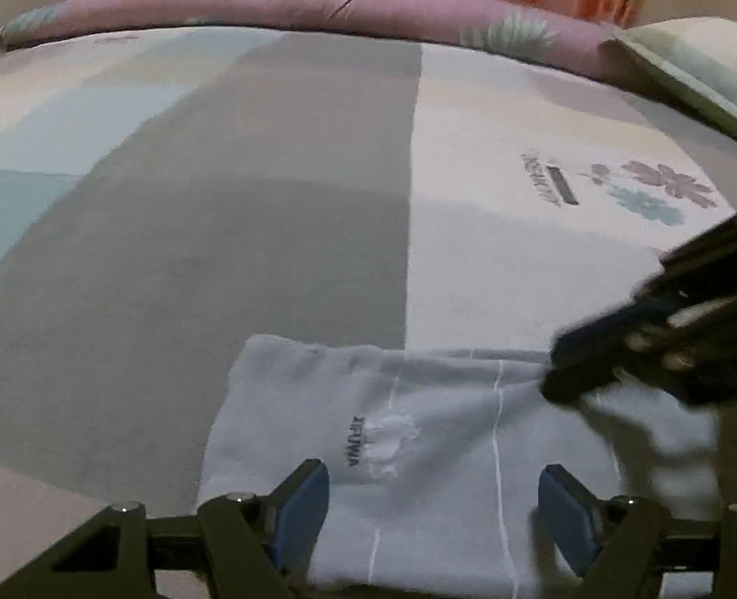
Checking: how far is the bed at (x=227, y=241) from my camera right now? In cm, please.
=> 28.2
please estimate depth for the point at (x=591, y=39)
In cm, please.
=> 86.6
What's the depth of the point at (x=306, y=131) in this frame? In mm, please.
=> 429
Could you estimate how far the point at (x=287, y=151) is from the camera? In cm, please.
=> 38.9
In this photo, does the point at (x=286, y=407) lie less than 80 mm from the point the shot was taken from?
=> no
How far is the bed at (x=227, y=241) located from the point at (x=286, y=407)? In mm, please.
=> 138
